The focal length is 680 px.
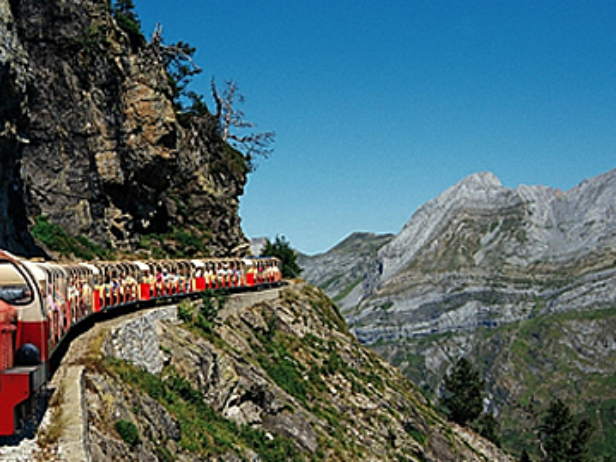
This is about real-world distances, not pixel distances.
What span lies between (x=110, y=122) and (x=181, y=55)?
16.2 m

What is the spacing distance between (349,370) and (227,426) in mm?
18328

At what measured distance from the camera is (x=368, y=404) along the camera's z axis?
3670 cm

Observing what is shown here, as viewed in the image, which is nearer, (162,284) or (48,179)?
(162,284)

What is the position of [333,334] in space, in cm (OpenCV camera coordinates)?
(167, 686, 4556)

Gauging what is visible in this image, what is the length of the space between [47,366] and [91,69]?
1621 inches

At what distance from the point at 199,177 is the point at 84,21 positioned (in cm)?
1900

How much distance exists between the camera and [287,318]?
4044 cm

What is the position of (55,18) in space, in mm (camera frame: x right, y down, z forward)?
(-18546, -15638, 49497)

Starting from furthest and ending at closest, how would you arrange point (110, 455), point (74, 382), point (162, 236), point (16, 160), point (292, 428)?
1. point (162, 236)
2. point (16, 160)
3. point (292, 428)
4. point (74, 382)
5. point (110, 455)

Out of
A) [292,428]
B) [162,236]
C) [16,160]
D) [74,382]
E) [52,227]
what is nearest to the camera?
[74,382]

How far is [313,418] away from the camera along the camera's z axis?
28.9 m

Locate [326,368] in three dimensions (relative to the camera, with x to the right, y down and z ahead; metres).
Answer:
(1.00, 7.48, 37.19)

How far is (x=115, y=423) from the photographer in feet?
43.8

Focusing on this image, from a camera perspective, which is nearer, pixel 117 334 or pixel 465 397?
pixel 117 334

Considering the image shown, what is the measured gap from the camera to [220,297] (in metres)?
35.7

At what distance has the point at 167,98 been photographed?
2239 inches

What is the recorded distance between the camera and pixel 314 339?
1606 inches

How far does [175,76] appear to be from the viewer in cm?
6738

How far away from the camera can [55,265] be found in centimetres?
1872

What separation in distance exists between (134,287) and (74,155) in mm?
19508

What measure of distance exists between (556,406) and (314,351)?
42.2m

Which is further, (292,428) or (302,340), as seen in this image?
(302,340)
